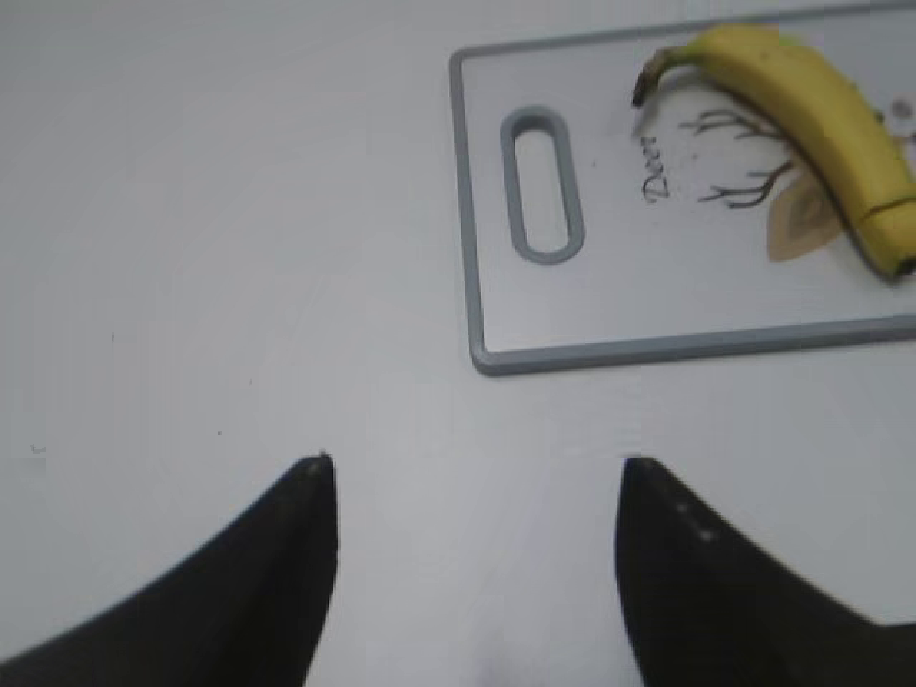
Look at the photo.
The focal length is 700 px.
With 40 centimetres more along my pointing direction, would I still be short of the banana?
No
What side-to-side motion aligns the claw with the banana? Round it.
Right 18 centimetres
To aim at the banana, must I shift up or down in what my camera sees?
Up
